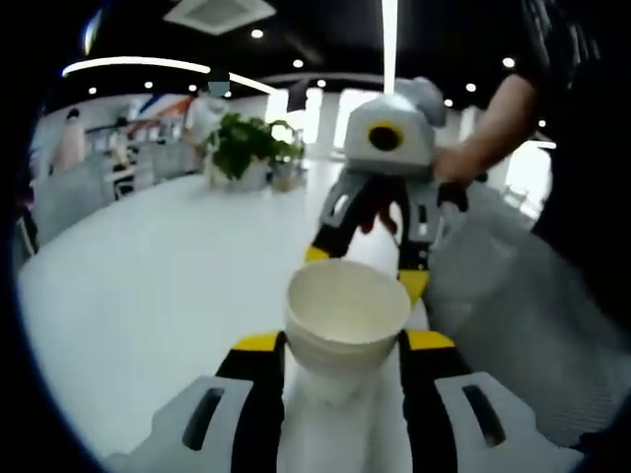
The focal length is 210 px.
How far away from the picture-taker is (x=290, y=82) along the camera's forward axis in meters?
4.14

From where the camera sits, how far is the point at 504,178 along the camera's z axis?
131.66 inches

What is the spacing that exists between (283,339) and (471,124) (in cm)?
522.4

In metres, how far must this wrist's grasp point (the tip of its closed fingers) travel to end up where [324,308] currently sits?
0.02

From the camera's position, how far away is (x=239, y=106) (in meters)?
4.57

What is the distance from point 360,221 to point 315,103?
5.59 metres

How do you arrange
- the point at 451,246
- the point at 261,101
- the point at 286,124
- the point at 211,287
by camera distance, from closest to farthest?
the point at 211,287, the point at 451,246, the point at 286,124, the point at 261,101

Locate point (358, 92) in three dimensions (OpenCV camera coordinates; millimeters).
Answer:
(556, -3717, 4222)

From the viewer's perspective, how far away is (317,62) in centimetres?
317.1

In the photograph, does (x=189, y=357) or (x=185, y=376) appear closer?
(x=185, y=376)

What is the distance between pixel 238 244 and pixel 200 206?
0.30 meters

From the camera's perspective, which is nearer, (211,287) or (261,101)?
(211,287)

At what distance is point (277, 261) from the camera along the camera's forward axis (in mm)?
343

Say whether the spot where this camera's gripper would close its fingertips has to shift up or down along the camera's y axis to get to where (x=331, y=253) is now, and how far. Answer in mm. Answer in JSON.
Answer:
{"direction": "up", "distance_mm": 41}

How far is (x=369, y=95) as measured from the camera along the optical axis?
419.1 cm

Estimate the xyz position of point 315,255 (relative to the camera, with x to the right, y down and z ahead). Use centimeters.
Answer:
(-1.7, 1.1, 16.6)

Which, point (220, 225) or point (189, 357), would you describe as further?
point (220, 225)

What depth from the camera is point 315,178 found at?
105.5 centimetres

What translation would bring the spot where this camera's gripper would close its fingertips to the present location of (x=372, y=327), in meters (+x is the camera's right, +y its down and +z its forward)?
(0.028, 0.009, 0.012)

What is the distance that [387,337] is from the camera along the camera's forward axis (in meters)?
0.10

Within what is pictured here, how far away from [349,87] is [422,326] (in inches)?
220.82

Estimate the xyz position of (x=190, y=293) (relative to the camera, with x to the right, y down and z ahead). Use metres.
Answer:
(-0.206, 0.072, 0.240)

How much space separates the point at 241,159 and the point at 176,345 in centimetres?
63.2

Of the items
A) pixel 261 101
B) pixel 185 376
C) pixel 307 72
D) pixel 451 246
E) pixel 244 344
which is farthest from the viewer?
pixel 261 101

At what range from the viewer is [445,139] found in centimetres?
408.9

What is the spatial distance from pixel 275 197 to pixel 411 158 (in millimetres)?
604

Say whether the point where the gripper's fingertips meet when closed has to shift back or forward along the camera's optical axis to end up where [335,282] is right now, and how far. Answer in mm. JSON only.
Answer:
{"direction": "forward", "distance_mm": 22}
